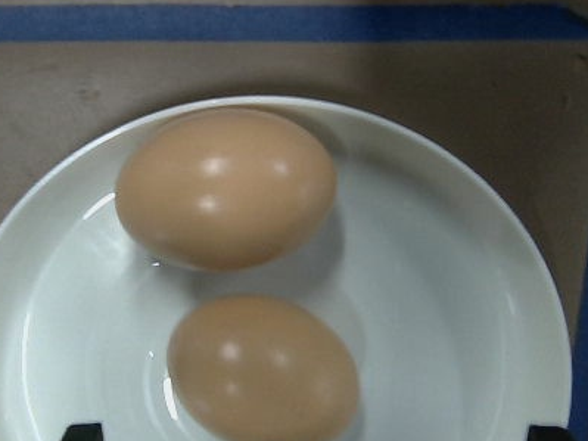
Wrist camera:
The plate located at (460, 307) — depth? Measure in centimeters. roughly 21.1 cm
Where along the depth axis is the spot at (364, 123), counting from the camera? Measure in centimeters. roughly 18.2 cm
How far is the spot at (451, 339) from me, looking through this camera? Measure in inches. roughly 8.5 in
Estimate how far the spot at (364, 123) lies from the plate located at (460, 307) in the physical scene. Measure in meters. roughly 0.068 m
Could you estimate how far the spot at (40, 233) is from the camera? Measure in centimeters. roughly 19.3 cm
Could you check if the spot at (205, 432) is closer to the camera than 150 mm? no
